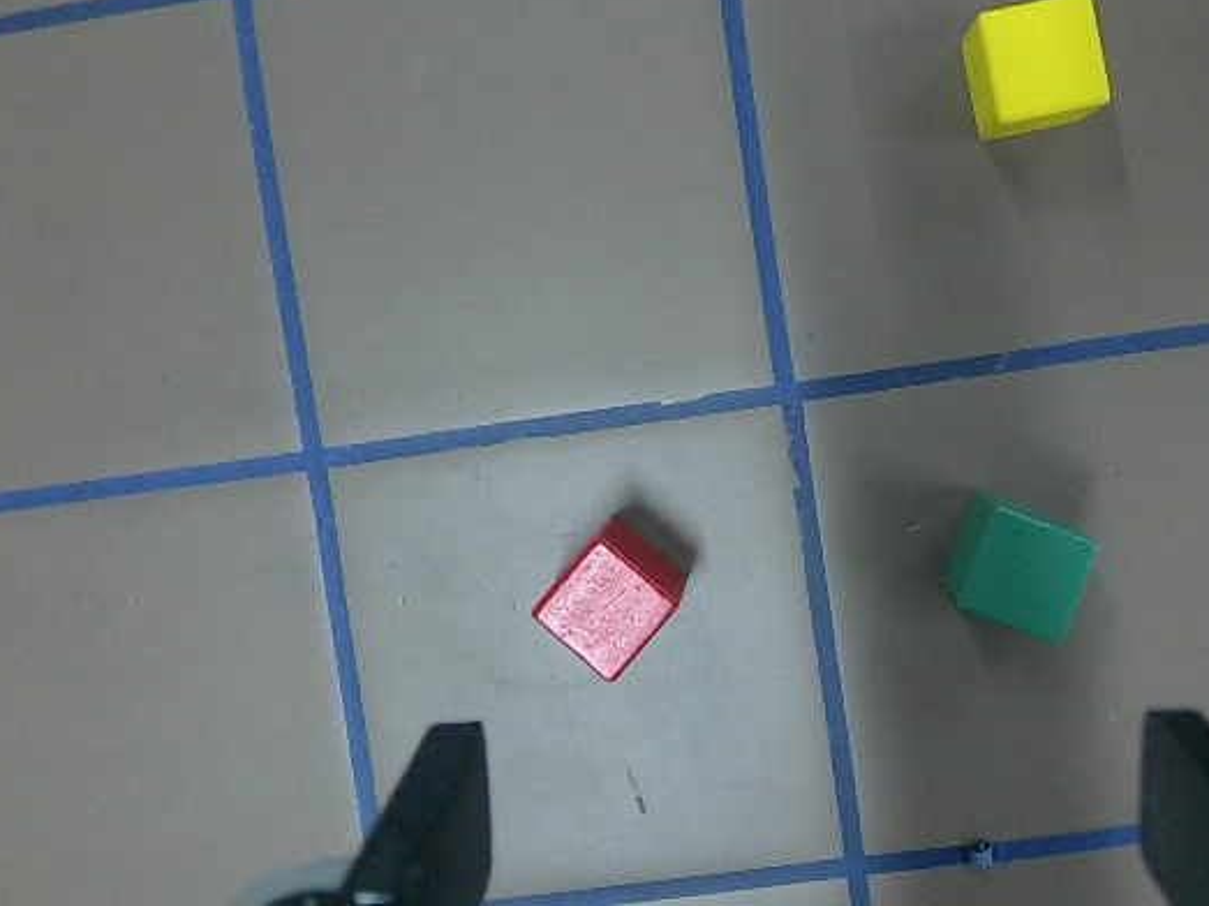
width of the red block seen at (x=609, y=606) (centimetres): 4.9
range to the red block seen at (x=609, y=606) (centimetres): 48.4
